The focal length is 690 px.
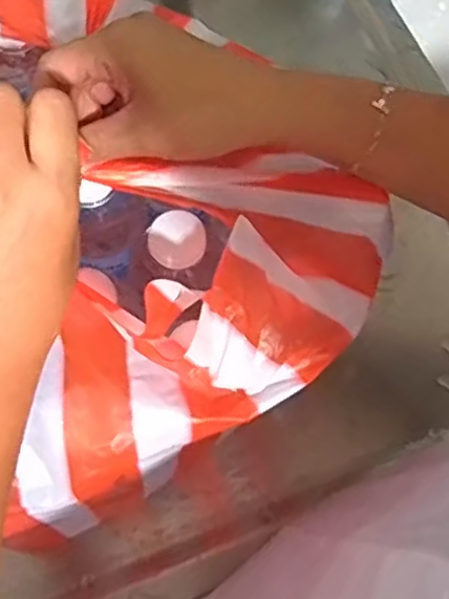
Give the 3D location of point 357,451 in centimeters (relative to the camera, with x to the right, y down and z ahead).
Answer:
(10.0, 11.0, 54.3)

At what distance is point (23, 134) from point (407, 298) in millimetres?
383

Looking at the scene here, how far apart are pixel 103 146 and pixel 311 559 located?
0.751 ft

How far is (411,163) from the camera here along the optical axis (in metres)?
0.34

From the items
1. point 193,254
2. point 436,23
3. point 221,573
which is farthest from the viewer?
point 436,23

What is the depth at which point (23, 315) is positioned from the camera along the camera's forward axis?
0.943ft

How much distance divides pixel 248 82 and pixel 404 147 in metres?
0.08

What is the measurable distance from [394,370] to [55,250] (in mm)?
347

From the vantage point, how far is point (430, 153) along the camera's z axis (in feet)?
1.09

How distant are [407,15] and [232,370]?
552 millimetres

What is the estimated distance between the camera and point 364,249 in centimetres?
36.3

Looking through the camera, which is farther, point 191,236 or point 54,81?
point 191,236

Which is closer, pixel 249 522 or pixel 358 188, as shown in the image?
pixel 358 188

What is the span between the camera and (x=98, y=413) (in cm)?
32.9

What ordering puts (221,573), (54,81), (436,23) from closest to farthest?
1. (54,81)
2. (221,573)
3. (436,23)

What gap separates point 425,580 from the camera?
24.9cm

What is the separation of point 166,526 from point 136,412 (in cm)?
22.4

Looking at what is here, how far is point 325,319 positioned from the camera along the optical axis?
0.33 m

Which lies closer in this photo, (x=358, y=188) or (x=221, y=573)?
(x=358, y=188)

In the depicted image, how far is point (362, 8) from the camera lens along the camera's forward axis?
66.6cm

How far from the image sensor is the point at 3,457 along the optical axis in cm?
29.2

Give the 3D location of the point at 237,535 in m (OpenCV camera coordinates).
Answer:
(0.009, 0.163, 0.521)

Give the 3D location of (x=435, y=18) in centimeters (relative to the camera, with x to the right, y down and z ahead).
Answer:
(22.8, -30.4, 70.6)
